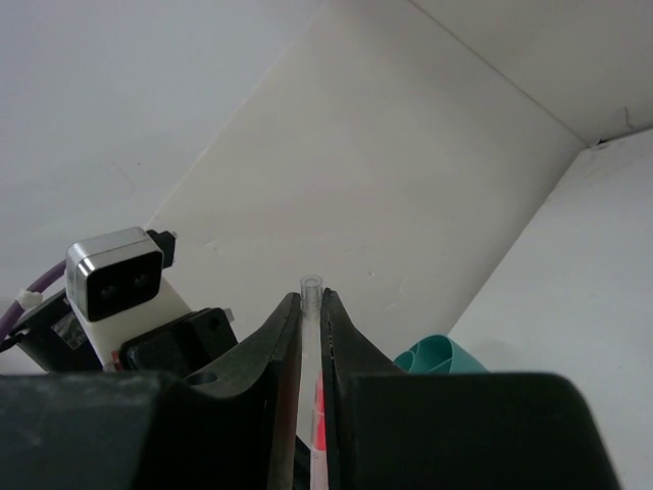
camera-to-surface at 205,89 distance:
0.723 m
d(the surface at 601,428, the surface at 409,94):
0.601 m
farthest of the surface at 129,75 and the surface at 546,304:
The surface at 129,75
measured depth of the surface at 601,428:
0.366 m
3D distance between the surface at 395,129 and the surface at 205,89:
0.353 m
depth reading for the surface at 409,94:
0.750 m
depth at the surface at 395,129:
0.748 m
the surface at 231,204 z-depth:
0.727 m
